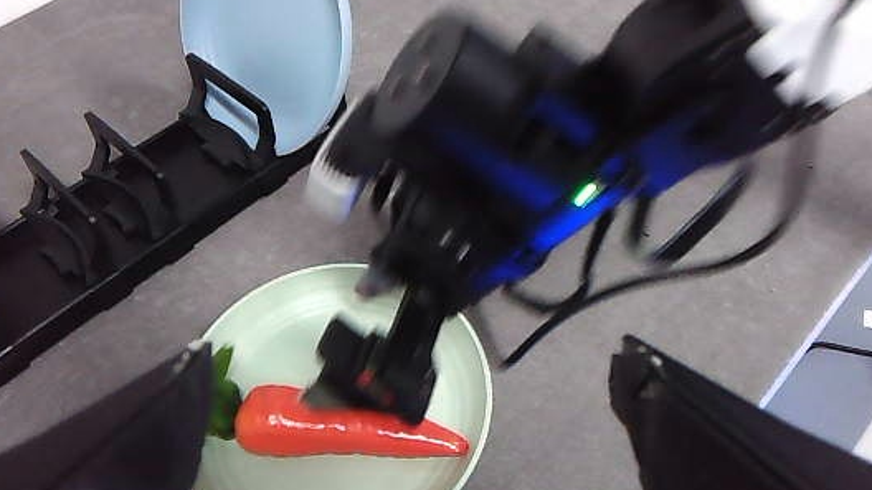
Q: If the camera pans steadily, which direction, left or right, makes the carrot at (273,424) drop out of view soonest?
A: Right
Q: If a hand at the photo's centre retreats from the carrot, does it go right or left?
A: Right
